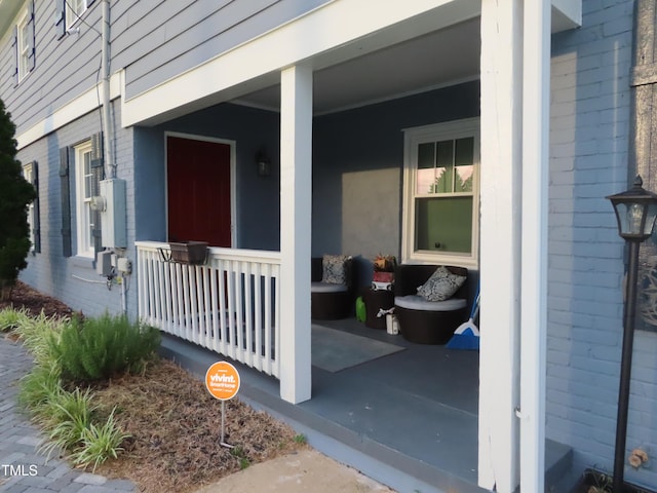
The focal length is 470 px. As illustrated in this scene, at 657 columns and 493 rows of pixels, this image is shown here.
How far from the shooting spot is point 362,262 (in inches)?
211

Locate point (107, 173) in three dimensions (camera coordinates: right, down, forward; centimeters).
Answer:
(-233, -77, 499)

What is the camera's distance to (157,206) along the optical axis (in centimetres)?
477

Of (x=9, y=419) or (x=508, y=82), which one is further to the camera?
(x=9, y=419)

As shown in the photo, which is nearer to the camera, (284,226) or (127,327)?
(284,226)

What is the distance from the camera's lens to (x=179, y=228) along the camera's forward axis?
5.20 m

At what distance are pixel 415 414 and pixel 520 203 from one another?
1.38 meters

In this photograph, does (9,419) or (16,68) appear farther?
(16,68)

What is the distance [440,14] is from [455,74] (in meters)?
2.11

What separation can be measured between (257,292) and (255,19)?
1.82 meters

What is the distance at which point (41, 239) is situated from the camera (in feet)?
24.7

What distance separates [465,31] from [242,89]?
1583 millimetres

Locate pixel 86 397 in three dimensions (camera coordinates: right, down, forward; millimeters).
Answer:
(-1614, 1011, 3162)

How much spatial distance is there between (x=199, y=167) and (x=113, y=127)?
0.95 m

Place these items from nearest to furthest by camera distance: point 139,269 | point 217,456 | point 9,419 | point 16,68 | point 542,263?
point 542,263 → point 217,456 → point 9,419 → point 139,269 → point 16,68

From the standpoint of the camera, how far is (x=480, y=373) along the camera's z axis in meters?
2.01

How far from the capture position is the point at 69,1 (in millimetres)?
6270

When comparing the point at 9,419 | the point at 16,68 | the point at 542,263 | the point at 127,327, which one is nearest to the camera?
the point at 542,263

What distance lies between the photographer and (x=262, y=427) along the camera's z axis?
292cm

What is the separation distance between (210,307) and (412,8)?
3.19 meters

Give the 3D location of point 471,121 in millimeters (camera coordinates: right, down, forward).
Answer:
(1300, -1132, 4301)

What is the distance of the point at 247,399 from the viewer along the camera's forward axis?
10.7ft

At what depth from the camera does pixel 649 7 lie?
1.98 meters
